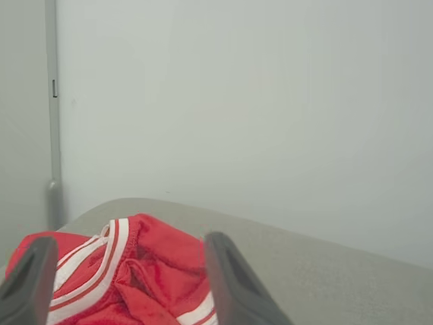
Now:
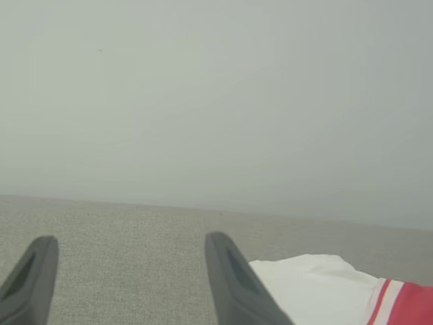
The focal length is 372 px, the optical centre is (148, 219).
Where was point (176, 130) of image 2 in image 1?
[405, 183]
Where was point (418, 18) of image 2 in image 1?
out of view
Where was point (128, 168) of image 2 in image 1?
[342, 210]
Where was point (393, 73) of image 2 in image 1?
out of view
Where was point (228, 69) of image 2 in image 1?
out of view
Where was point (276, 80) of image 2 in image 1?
out of view
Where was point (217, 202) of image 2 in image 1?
out of view
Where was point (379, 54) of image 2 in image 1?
out of view
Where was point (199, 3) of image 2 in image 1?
out of view
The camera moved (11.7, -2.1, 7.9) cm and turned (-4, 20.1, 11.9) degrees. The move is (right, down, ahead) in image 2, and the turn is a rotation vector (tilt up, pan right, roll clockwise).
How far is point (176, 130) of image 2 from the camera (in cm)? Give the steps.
In image 1: (405, 183)
Lens distortion: too large to triangulate
Estimated depth ≈ 59.1 cm
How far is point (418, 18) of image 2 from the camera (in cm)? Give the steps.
In image 1: out of view, so can't triangulate
Estimated depth ≈ 50.2 cm
